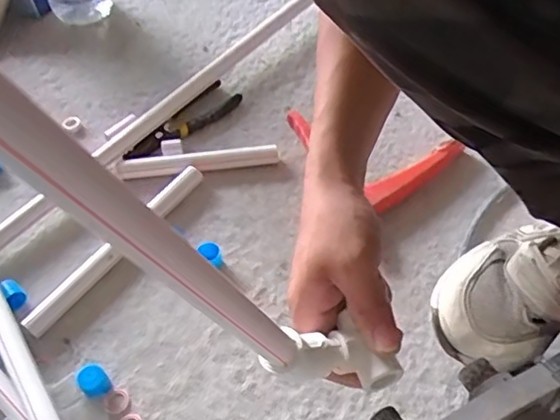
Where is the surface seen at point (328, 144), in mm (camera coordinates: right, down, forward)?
(35, -48, 425)

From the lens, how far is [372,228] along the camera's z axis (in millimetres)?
403

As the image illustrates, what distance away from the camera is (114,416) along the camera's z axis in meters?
0.478

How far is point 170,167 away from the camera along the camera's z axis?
64.1 cm

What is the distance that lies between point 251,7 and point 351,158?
1.654 feet

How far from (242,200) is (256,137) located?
9.7cm

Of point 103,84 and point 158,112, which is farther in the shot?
point 103,84

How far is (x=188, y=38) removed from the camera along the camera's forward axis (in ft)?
2.674

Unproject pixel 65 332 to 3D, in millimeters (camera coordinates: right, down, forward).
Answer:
(-196, 112, 533)

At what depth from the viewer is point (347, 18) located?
0.271 m

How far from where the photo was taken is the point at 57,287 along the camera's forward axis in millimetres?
539

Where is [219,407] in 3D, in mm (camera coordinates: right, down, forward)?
(-50, 162, 482)

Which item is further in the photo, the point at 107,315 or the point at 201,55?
the point at 201,55

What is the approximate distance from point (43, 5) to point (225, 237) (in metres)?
0.531

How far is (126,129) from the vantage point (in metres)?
0.663

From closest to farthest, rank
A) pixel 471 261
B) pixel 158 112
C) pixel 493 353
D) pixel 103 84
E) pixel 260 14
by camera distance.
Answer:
1. pixel 493 353
2. pixel 471 261
3. pixel 158 112
4. pixel 103 84
5. pixel 260 14

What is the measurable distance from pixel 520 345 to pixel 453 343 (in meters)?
0.050

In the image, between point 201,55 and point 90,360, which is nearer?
point 90,360

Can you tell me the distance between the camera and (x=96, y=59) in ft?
2.642

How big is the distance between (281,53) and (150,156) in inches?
9.79

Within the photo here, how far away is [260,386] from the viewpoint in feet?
1.607

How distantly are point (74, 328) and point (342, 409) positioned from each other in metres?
0.252

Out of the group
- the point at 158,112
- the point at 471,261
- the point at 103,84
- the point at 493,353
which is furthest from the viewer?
the point at 103,84
